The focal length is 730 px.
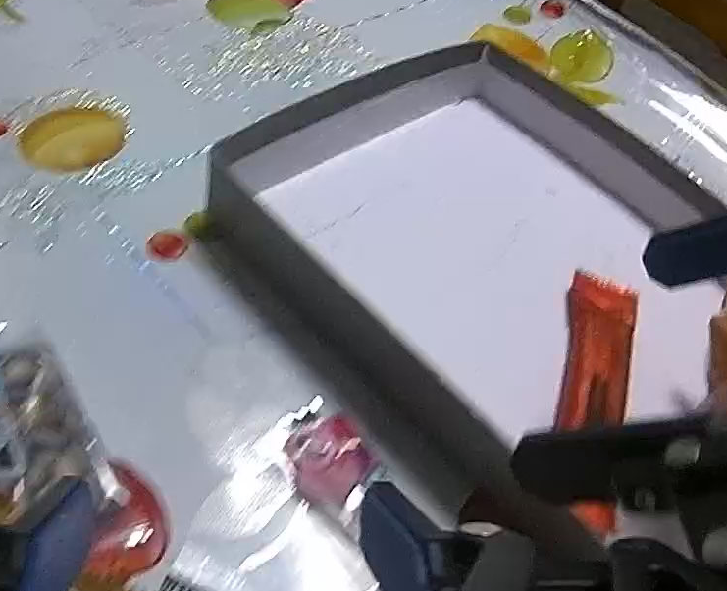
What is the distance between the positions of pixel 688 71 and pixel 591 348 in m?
0.255

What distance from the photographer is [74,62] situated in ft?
1.238

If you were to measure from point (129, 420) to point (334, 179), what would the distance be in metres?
0.153

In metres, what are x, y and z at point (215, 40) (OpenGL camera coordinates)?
(-0.084, 0.153, -0.410)

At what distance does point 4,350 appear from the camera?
9.07 inches

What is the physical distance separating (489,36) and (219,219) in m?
0.260

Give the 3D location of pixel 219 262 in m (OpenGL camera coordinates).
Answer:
(-0.060, 0.014, -0.300)

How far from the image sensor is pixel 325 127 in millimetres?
335

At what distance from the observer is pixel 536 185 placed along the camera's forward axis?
368mm

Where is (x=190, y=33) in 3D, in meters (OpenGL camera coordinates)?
(-0.099, 0.159, -0.413)

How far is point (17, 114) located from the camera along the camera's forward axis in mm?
342

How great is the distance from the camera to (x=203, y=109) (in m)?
0.365

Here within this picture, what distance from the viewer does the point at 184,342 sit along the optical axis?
0.893 ft

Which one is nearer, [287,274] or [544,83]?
[287,274]

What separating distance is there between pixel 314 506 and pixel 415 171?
0.590ft

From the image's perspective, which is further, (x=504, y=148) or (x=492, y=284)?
(x=504, y=148)

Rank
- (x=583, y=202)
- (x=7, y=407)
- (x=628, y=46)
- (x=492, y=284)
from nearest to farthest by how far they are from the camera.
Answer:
(x=7, y=407) < (x=492, y=284) < (x=583, y=202) < (x=628, y=46)

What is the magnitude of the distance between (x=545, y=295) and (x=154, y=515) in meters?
0.190

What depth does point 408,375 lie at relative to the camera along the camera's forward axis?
25.1 cm

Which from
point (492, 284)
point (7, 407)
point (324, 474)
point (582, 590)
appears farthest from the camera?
point (492, 284)

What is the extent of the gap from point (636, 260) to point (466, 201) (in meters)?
0.091

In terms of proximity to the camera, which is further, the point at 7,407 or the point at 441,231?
the point at 441,231

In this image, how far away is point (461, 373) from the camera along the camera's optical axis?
0.283 metres
